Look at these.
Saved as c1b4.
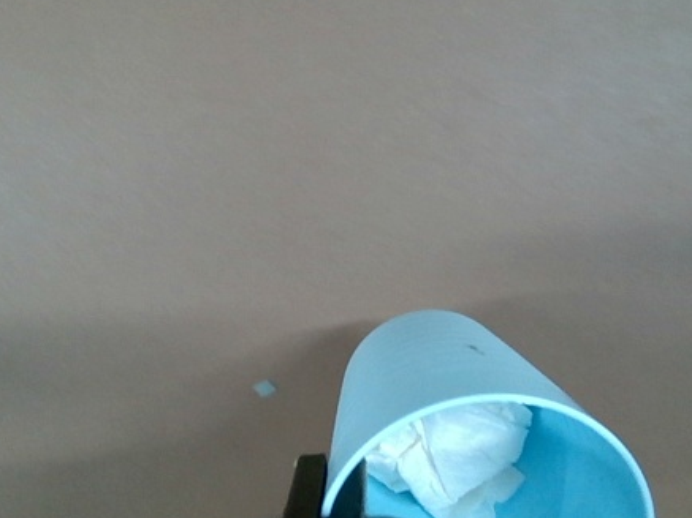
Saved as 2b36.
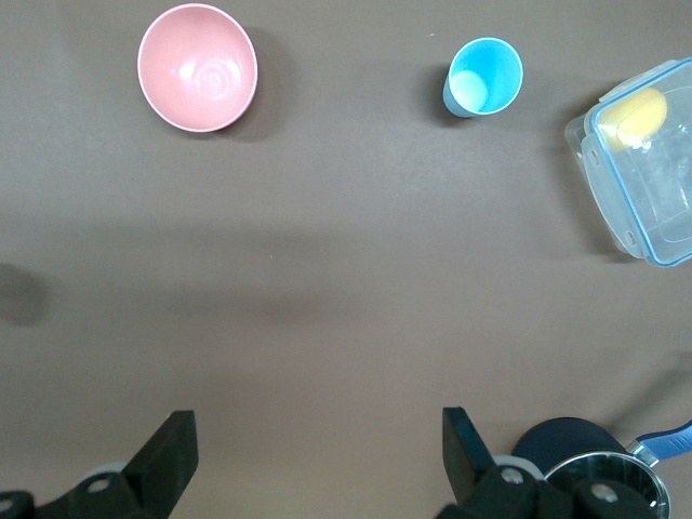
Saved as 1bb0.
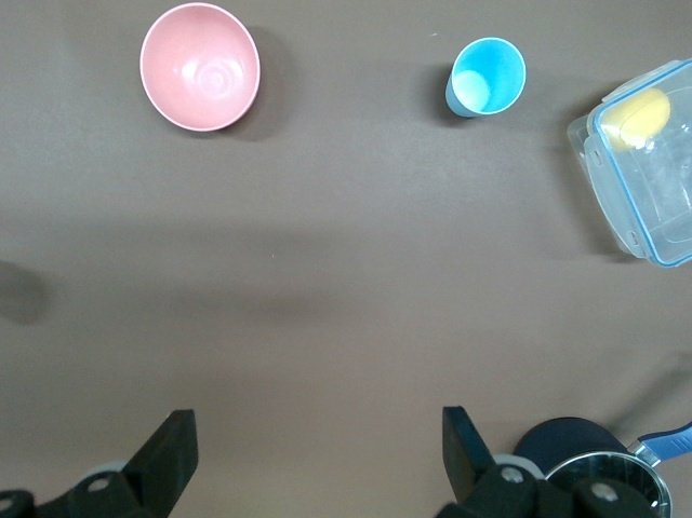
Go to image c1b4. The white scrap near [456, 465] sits 0.195 metres from the camera.
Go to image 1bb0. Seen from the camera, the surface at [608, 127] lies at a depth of 0.440 metres.
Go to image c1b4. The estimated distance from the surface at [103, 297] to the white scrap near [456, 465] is 0.157 metres.
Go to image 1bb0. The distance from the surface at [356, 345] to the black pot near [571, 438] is 0.299 metres.
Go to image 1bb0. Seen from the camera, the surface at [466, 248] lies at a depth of 0.538 metres.
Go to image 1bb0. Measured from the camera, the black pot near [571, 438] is 0.528 metres away.
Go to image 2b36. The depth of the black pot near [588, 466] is 0.496 metres.
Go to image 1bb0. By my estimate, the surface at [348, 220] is 0.535 metres from the camera.
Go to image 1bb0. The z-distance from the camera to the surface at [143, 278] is 0.555 metres.
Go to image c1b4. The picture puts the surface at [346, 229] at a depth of 0.253 metres.
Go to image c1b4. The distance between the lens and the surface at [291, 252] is 0.254 metres.
